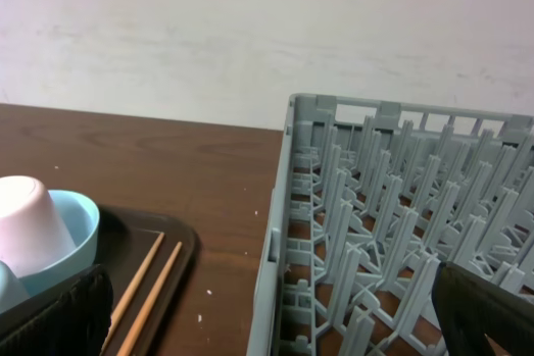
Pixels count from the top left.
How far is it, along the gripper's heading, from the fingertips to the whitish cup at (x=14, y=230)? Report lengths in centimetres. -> 13.0 centimetres.
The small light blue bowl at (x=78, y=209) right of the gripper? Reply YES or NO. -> NO.
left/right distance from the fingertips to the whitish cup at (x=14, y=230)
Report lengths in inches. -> Left: 7.3 inches.
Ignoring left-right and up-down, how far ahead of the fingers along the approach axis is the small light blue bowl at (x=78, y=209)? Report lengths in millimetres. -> 194 millimetres.
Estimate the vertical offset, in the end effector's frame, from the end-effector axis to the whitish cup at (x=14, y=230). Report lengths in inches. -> Down: 2.8 inches.
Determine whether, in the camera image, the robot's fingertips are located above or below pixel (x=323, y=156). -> Below.
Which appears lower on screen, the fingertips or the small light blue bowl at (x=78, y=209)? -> The fingertips.
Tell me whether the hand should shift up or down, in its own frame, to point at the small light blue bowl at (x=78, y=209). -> Down.
